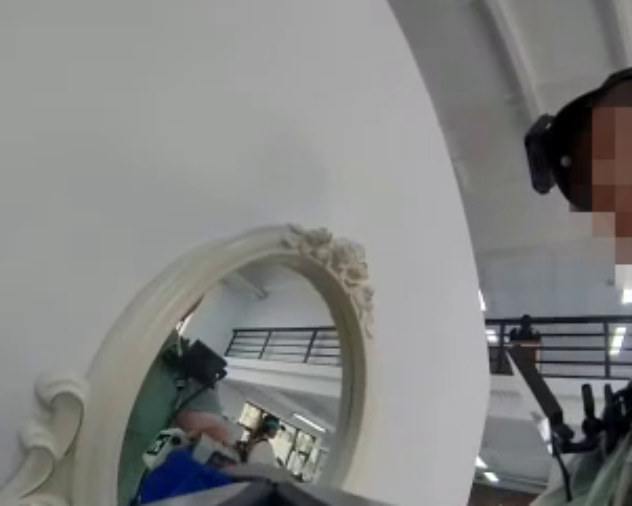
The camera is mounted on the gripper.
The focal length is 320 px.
Query: Need to know if the spot at pixel [301, 131] is further from the camera than the spot at pixel [551, 215]. Answer yes or no.
Result: no
Query: For the log: distance between the spot at pixel [551, 215] and the spot at pixel [211, 190]? Tell me briefly.
Result: Somewhere around 634.0 cm.
Query: Give me the range from the camera to the spot at pixel [549, 223]. Tell me briefly.
Result: Estimated at 515.4 cm.
